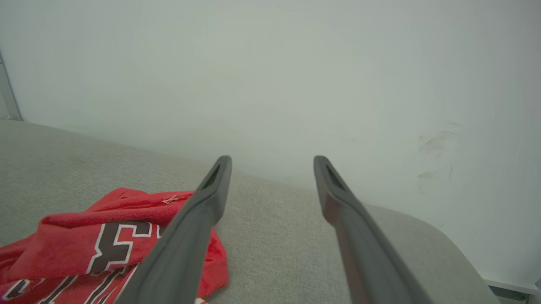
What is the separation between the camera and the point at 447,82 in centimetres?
45.1

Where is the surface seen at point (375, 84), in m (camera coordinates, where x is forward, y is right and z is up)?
(0.481, 0.249, 0.154)

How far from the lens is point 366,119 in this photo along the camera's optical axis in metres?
0.52

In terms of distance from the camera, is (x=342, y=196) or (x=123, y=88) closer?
(x=342, y=196)

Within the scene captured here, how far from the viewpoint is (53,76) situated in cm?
63.6

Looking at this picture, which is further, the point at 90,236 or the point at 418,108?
the point at 418,108

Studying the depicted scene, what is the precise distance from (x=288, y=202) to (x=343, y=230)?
0.978 ft

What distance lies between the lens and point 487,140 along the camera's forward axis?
482 millimetres

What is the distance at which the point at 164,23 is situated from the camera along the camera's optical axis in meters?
0.51

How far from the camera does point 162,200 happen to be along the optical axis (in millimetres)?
233

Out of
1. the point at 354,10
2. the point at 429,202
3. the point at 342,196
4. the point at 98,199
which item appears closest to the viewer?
the point at 342,196

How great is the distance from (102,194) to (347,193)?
0.35 m

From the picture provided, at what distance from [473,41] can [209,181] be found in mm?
617

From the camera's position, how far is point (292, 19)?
0.46 meters

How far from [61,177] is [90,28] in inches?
19.14

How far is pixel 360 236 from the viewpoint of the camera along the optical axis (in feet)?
0.21

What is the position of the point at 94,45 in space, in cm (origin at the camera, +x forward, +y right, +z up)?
(56.6, -50.3, 30.0)

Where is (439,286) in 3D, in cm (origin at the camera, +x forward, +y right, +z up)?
(26.1, 22.9, -18.5)

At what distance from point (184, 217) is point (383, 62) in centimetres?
53.2

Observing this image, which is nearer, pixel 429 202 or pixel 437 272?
pixel 437 272

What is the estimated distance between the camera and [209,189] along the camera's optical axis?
86 millimetres

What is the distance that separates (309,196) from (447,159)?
408 millimetres

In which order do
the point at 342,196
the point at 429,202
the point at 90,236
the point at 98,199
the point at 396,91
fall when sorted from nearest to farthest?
the point at 342,196 → the point at 90,236 → the point at 98,199 → the point at 396,91 → the point at 429,202
